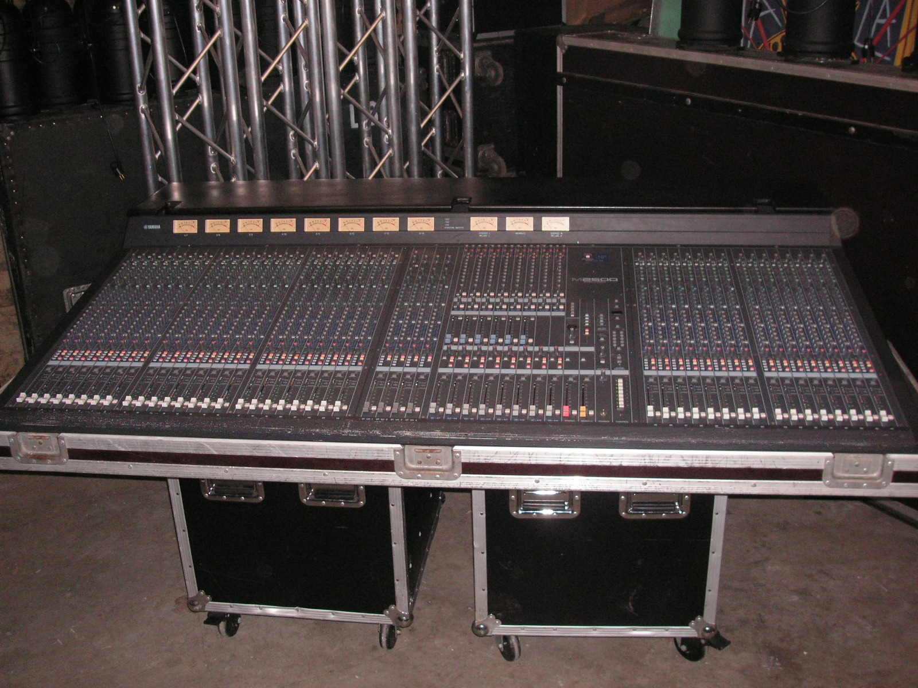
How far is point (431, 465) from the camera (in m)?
1.75
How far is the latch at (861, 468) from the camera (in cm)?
166.8
